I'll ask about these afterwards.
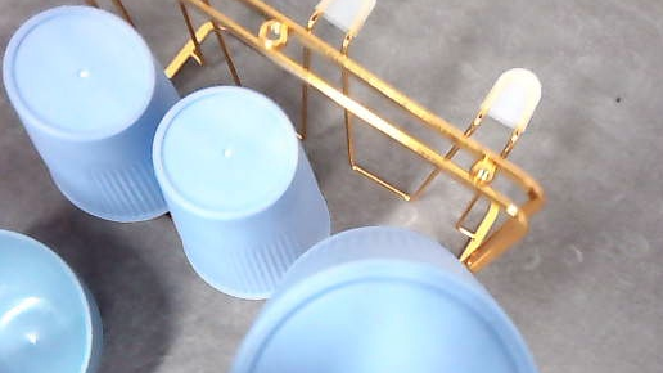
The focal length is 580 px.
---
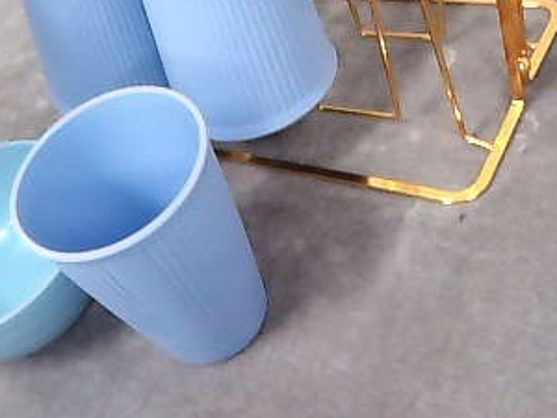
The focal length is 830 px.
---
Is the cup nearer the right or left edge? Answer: Left
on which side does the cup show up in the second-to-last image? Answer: Left
